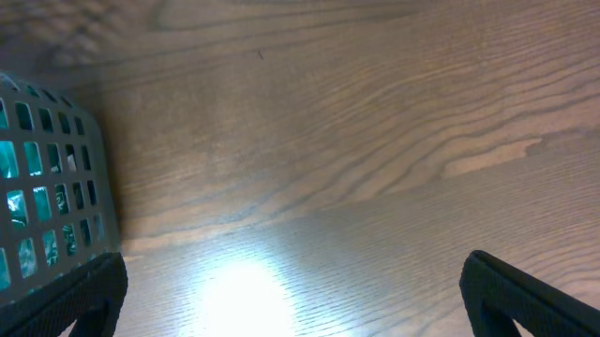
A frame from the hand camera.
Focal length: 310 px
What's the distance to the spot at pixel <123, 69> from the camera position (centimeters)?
I'd say 34.8 cm.
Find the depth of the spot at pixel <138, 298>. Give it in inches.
I'd estimate 14.3 in.
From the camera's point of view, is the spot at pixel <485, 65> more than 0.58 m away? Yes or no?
no
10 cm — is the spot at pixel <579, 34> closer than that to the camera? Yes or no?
no
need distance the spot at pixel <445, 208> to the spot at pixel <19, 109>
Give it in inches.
Looks like 16.3 in.
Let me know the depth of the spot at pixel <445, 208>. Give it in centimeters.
It's roughly 35.4 cm from the lens.
